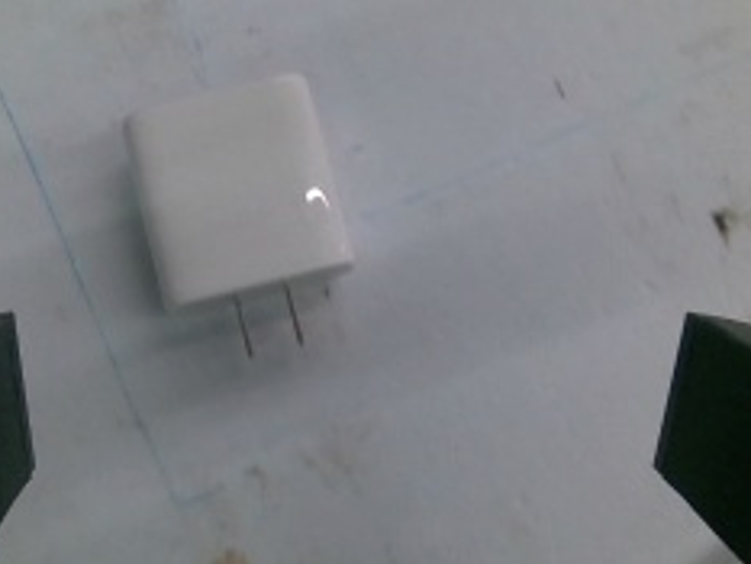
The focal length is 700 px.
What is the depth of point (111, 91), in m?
0.193
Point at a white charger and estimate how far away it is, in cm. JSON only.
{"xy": [236, 191], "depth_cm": 16.4}
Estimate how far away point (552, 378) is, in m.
0.189
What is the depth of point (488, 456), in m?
0.188
